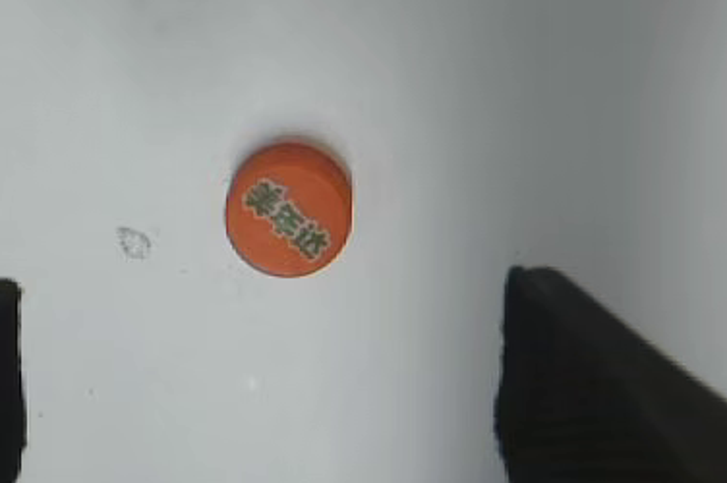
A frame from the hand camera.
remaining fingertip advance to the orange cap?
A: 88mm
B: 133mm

A

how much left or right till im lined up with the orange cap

right 7mm

